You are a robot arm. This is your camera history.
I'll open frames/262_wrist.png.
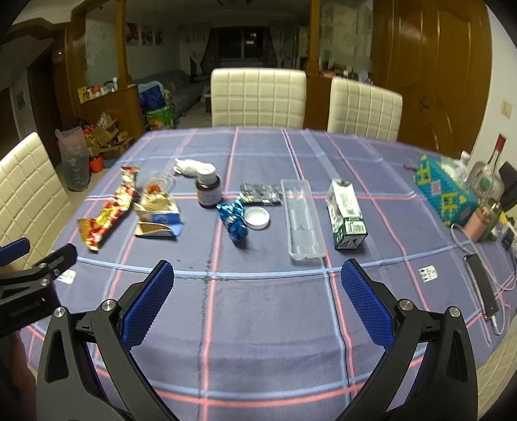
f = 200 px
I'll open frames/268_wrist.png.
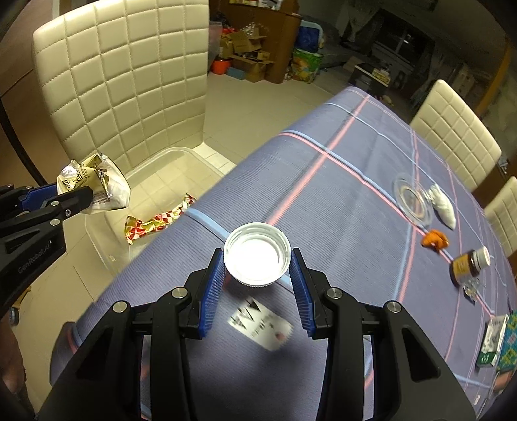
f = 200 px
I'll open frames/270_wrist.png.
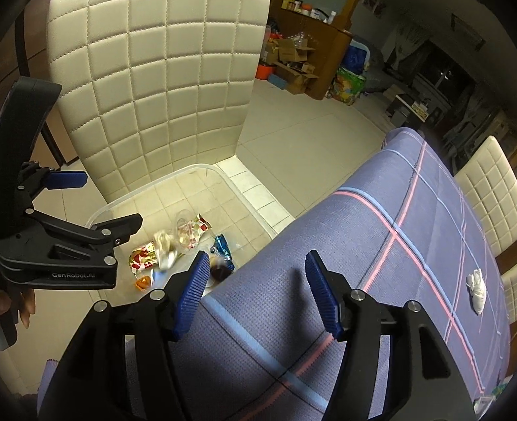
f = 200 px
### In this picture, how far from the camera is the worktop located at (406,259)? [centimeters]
16.0cm

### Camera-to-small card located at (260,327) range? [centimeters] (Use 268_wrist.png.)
13.1cm

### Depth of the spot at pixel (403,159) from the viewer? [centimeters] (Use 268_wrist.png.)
29.9cm

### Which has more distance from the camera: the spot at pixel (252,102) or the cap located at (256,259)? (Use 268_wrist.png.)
the spot at pixel (252,102)

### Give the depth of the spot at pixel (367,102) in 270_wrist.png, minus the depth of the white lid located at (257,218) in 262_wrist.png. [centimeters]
213.4cm

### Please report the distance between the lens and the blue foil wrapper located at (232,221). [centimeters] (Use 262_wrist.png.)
29.1cm

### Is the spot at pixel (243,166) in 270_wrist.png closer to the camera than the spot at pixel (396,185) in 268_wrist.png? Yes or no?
no

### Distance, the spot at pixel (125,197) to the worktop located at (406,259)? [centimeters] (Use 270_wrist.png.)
38.2cm

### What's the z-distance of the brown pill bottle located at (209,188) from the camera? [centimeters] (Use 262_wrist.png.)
32.8cm

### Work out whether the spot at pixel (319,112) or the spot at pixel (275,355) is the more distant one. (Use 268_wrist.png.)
the spot at pixel (319,112)

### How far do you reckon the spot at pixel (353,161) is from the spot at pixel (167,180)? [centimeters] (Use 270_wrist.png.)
157.5cm

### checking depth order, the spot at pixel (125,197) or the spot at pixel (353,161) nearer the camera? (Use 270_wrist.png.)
the spot at pixel (125,197)

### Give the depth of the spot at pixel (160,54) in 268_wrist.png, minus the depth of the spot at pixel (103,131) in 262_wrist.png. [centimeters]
-137.0cm

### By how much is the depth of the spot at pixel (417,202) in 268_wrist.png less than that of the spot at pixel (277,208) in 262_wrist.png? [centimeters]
11.3cm

